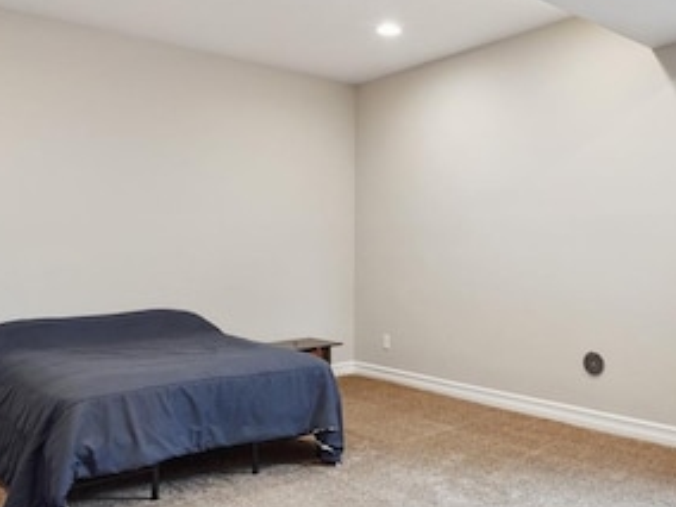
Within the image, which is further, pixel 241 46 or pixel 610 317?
pixel 241 46

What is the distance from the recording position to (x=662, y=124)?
3.43m

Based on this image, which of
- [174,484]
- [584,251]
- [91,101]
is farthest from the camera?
[91,101]

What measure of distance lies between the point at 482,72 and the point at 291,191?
1817 millimetres

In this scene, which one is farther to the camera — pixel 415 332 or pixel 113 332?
pixel 415 332

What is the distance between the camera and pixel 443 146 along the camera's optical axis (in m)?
4.89

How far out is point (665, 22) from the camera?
10.1ft

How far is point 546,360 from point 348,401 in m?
1.47

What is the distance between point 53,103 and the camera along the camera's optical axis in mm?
4450

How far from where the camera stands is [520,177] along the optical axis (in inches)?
168

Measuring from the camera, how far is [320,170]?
5.60 m

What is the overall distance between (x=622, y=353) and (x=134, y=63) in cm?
374

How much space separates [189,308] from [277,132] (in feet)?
5.10

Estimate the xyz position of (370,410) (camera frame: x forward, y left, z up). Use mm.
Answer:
(4440, -241, -1074)

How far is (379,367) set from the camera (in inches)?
217

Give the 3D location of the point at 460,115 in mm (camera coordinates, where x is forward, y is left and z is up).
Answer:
(4745, -923, 1015)

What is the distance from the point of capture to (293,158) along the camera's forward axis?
17.9 ft

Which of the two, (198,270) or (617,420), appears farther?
(198,270)

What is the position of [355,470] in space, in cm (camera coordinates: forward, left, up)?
(328, -11, -109)

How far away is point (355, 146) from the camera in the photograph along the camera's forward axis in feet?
18.9

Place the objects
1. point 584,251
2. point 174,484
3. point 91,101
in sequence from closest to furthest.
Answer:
point 174,484
point 584,251
point 91,101

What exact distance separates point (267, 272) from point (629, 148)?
2.91 meters

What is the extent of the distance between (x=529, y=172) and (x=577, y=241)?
0.60 meters
